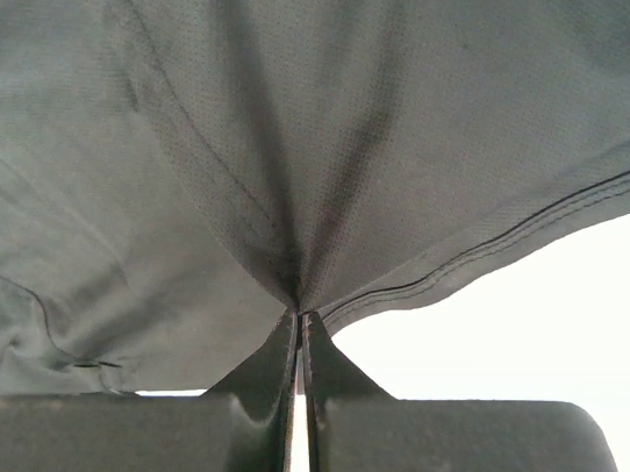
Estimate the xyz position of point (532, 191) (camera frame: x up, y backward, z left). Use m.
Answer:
(0.015, -0.158, -0.075)

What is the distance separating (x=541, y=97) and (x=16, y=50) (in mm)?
177

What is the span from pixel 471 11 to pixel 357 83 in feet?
0.124

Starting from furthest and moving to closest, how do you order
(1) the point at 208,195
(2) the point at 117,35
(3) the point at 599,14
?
(1) the point at 208,195 > (2) the point at 117,35 > (3) the point at 599,14

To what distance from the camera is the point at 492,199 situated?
0.529ft

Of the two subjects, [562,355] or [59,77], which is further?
[562,355]

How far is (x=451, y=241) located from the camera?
174 mm

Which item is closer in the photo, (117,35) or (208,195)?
(117,35)

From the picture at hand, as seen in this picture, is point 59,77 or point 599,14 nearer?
point 599,14

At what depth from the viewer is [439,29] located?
0.449 feet

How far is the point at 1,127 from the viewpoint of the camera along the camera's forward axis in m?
0.182

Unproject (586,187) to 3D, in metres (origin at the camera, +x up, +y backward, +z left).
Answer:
(0.016, -0.156, -0.092)

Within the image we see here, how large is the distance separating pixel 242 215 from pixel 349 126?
5.4 centimetres

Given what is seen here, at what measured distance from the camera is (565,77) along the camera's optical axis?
0.455ft

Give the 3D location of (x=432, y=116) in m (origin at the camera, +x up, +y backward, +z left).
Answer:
(0.039, -0.152, -0.038)

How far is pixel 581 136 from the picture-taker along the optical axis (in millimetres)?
146

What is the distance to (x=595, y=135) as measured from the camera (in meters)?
0.146

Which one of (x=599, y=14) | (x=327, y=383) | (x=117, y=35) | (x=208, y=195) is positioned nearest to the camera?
(x=327, y=383)

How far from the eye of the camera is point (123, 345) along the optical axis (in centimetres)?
25.5

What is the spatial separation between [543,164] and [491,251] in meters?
0.037

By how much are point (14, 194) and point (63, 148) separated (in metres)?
0.043

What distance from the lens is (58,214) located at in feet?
0.672

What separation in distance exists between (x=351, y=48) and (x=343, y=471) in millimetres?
135
